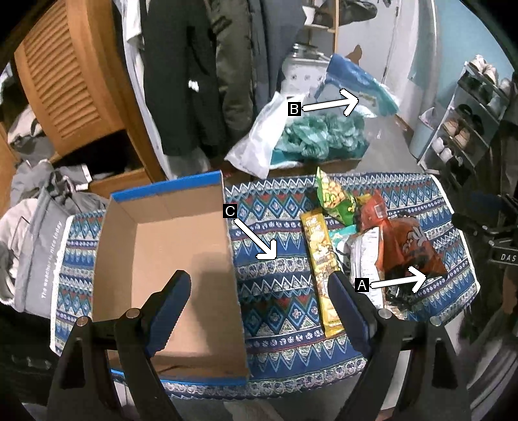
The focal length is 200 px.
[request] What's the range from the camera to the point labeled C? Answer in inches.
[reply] That's 13.2 in.
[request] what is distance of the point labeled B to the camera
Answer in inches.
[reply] About 16.4 in.
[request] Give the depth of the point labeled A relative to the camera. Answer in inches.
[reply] Somewhere near 9.2 in.
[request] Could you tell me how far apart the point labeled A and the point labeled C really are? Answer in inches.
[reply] It's about 10.7 in.
